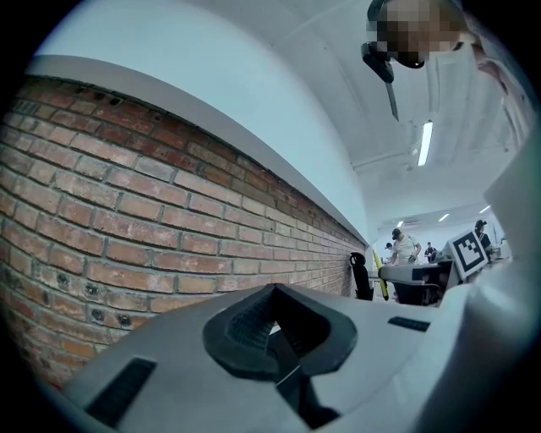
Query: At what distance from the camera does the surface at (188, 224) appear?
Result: 32.5 cm
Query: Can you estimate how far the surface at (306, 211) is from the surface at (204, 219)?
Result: 61.8 cm
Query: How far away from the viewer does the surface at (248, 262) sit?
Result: 44.9 cm
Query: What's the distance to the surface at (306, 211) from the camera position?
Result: 80.7 cm
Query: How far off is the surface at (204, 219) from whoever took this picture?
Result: 36.2 cm
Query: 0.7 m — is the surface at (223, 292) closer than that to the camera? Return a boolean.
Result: True
